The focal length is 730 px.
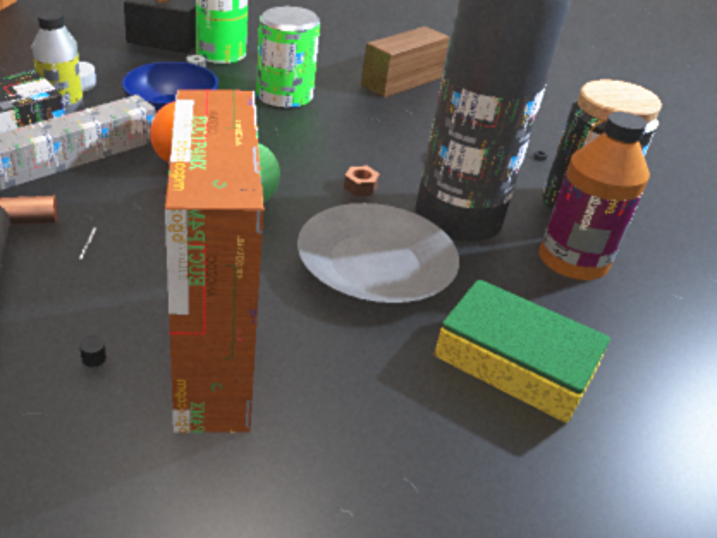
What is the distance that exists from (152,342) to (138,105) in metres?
0.340

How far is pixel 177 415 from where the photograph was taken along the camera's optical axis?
51.1 cm

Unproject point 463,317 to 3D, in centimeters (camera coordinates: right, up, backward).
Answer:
(8.0, -3.7, -60.7)

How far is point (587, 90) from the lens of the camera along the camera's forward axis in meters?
0.745

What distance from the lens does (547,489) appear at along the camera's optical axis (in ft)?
1.771

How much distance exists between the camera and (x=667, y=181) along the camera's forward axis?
2.915 ft

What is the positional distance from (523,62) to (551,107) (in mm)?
390

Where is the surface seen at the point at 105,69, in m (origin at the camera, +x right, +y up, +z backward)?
(-0.350, 0.278, -0.965)

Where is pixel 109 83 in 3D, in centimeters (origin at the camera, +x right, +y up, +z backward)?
(-33.3, 25.0, -93.4)

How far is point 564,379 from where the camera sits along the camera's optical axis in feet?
1.869

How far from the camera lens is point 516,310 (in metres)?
0.622

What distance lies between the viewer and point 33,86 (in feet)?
2.503

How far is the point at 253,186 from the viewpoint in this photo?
42.5 cm

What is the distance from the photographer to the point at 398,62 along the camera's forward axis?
960 millimetres
